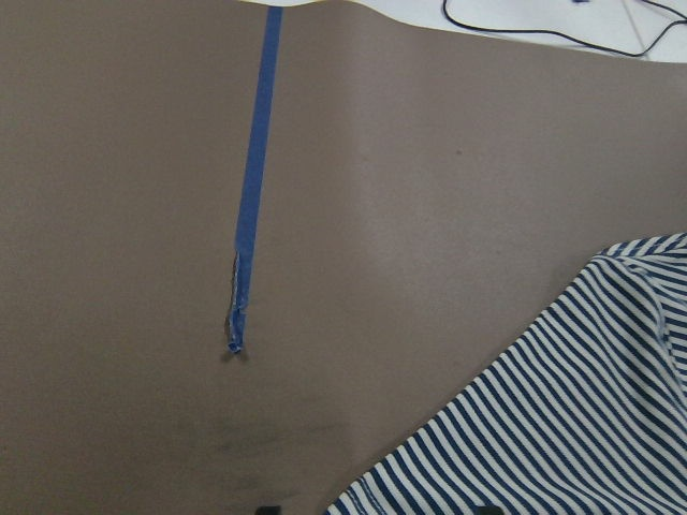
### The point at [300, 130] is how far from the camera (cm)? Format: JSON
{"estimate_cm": 29.6}

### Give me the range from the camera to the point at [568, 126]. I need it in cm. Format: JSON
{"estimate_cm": 33.3}

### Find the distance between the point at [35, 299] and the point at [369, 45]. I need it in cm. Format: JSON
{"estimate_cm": 25.6}

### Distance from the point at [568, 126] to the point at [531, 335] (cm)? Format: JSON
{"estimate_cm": 16.2}

